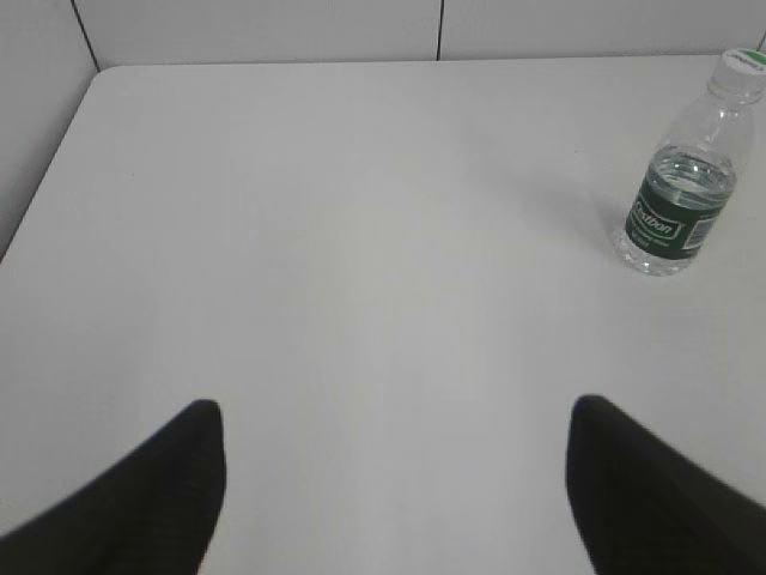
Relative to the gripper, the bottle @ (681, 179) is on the right.
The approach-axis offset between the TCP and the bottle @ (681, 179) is 0.32 m.
